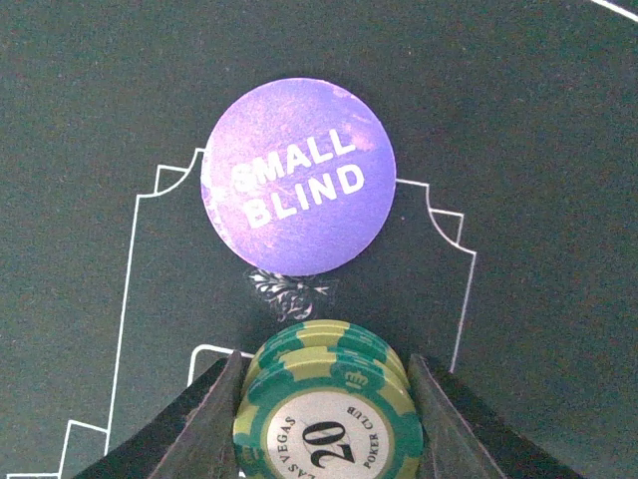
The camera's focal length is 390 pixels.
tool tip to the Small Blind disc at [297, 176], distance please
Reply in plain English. 0.05 m away.
